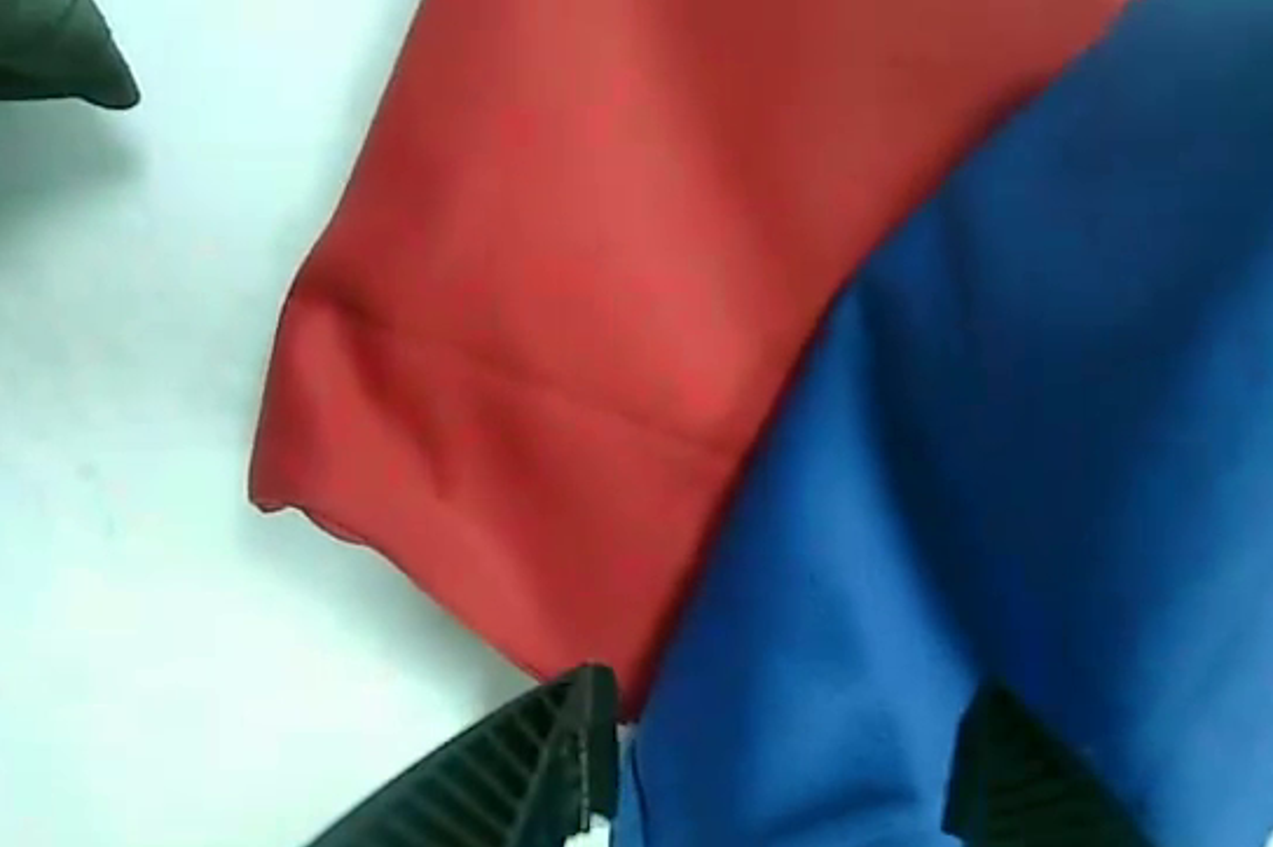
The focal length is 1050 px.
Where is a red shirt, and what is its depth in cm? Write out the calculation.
Pixel: (607, 274)
Edges: (406, 48), (812, 333)
Span in pixels = √((812 - 406)² + (333 - 48)²) = 496 px
Real span ≈ 7.7 cm
Depth = focal length × real span / span in pixels = 1050 × 7.7 / 496 = 16.3 cm
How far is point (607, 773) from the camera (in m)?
0.131
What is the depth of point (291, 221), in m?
0.185
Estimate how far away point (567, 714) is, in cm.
12.5
